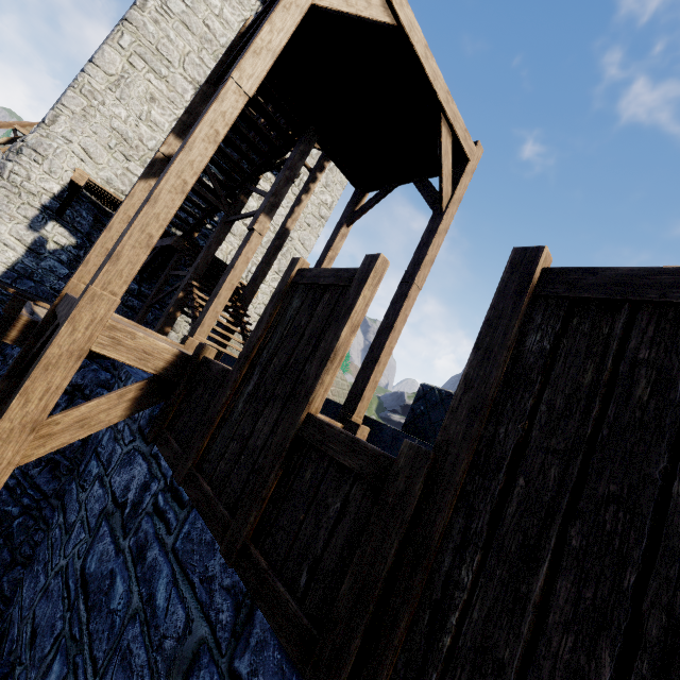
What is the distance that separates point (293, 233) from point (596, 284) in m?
15.5

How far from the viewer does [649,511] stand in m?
1.05

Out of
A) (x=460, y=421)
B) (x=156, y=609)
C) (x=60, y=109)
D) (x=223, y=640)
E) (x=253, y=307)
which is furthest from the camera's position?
(x=253, y=307)

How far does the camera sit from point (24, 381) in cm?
291

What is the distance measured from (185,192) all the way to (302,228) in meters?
13.2

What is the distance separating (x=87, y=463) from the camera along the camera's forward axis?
4.66 m

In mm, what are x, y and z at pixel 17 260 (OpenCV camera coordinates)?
(-8966, -2201, 9453)

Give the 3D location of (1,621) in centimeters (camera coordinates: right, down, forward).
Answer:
(-408, 339, 410)

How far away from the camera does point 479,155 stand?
6711 millimetres

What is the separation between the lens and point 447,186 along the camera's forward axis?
6.32 m

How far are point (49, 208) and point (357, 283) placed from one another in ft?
38.6

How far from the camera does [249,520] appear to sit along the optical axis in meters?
2.07

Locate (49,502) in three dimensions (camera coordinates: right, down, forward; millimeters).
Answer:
(-4050, 2258, 4738)

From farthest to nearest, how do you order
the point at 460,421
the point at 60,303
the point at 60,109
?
the point at 60,109 > the point at 60,303 > the point at 460,421

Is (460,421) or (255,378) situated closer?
(460,421)

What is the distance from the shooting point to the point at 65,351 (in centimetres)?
300

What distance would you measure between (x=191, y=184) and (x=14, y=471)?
517 centimetres

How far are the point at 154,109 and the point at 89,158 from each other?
9.45 ft

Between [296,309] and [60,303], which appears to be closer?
[296,309]

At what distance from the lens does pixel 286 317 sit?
9.70ft

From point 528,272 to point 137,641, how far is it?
342cm

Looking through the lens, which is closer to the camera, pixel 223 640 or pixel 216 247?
pixel 223 640

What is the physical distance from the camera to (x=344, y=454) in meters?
1.86
